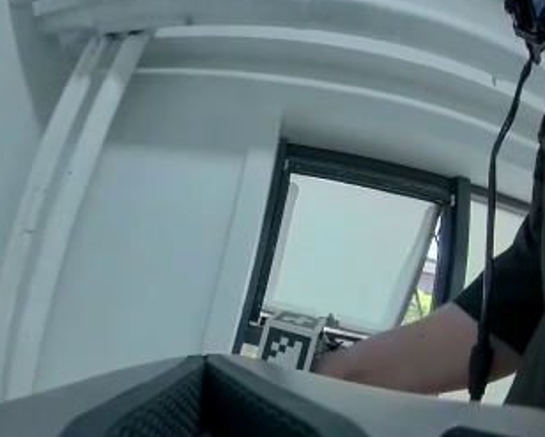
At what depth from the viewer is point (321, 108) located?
1131mm

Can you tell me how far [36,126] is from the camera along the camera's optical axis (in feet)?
3.250

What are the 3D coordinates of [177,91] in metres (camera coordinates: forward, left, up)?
(1.118, 0.414, 0.601)

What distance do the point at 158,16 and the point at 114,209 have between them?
0.821m

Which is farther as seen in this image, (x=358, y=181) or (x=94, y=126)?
(x=358, y=181)

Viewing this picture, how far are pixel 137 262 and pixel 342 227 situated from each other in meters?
1.071

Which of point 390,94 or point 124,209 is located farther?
point 390,94

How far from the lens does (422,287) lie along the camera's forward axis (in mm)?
1471

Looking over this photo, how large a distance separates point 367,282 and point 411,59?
3.606 ft

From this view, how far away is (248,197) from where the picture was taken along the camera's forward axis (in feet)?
3.323

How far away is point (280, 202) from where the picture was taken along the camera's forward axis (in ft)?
4.329

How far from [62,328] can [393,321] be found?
1678 millimetres

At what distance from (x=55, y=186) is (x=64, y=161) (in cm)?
10.5

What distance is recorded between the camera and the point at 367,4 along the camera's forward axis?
80.9 centimetres

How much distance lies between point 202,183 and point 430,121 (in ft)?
3.456

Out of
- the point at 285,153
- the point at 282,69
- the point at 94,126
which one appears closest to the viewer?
the point at 94,126

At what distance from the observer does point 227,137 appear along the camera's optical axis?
1071mm

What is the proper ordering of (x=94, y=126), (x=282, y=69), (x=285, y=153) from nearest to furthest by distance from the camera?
(x=94, y=126) → (x=282, y=69) → (x=285, y=153)

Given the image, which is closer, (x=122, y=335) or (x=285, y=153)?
(x=122, y=335)

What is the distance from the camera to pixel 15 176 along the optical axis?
36.01 inches

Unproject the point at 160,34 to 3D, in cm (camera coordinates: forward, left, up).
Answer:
(104.4, 48.2, 88.5)

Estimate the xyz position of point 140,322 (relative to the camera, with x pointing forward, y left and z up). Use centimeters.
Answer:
(89.4, 49.1, -40.9)

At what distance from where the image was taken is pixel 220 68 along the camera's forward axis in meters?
1.155
